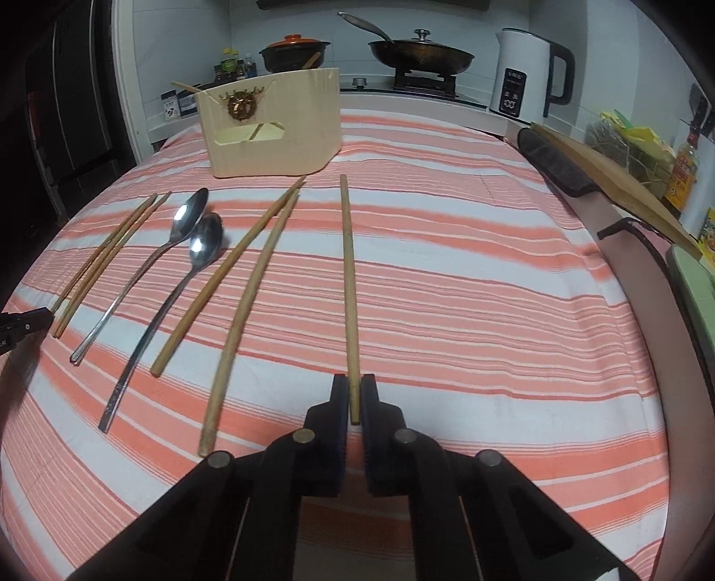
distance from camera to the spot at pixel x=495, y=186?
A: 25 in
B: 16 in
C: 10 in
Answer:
C: 10 in
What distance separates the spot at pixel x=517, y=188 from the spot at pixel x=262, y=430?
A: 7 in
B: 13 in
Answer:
B: 13 in
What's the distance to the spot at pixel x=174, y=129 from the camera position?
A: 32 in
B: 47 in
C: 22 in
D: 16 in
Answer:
C: 22 in
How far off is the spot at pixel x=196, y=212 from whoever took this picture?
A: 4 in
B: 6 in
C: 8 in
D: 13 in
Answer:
C: 8 in
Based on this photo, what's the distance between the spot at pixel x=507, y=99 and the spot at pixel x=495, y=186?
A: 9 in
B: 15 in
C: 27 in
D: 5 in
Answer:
B: 15 in
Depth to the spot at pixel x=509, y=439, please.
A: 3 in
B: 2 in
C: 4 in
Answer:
C: 4 in
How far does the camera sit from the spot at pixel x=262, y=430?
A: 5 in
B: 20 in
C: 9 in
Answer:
A: 5 in
